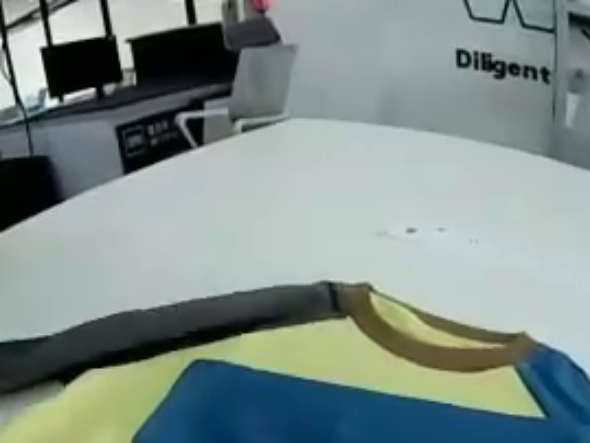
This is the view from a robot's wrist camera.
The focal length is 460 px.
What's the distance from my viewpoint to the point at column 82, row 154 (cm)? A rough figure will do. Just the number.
220
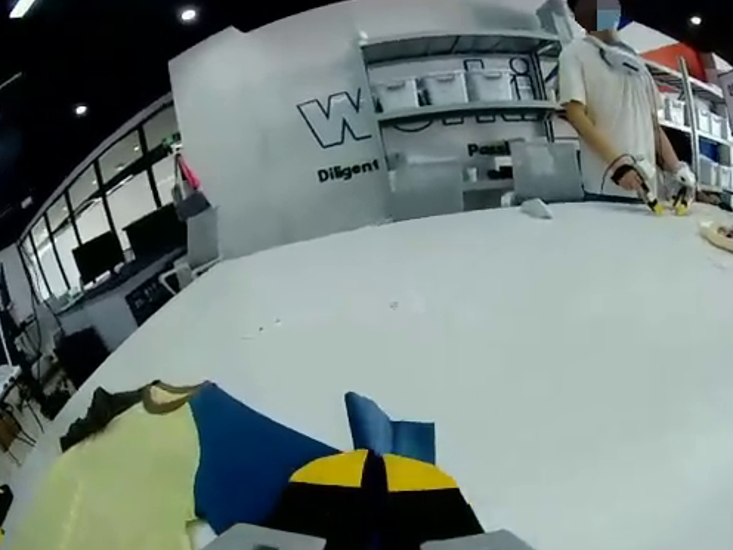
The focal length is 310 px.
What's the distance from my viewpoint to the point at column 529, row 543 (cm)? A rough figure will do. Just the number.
13
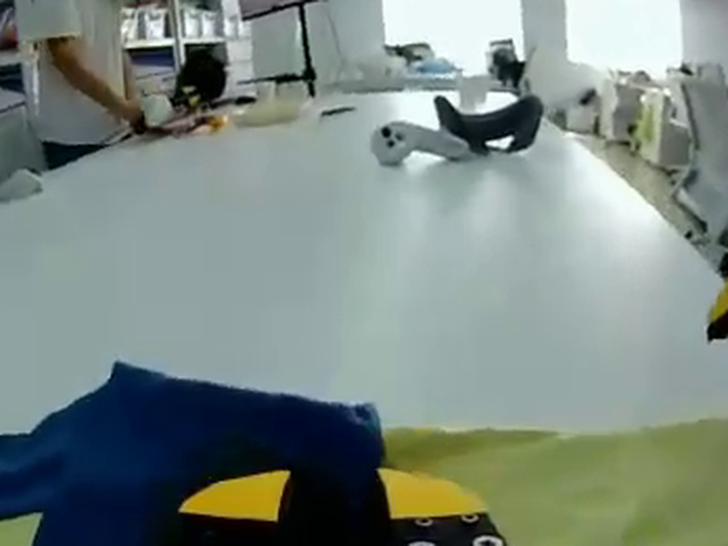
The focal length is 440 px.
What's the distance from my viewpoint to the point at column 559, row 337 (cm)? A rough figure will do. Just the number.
23
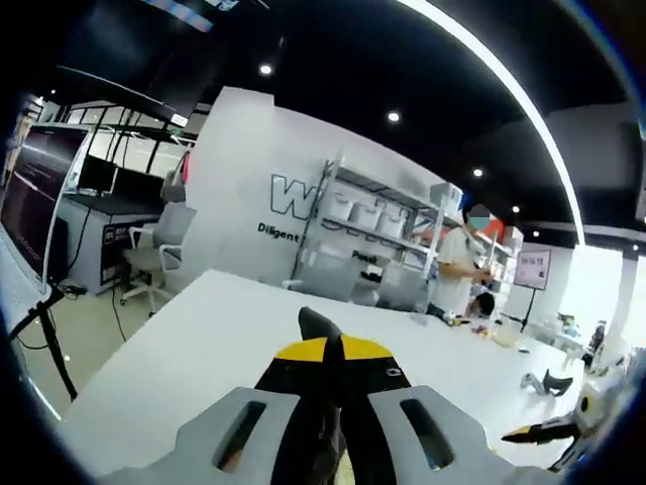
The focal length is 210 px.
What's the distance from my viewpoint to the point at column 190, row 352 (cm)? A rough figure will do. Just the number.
34
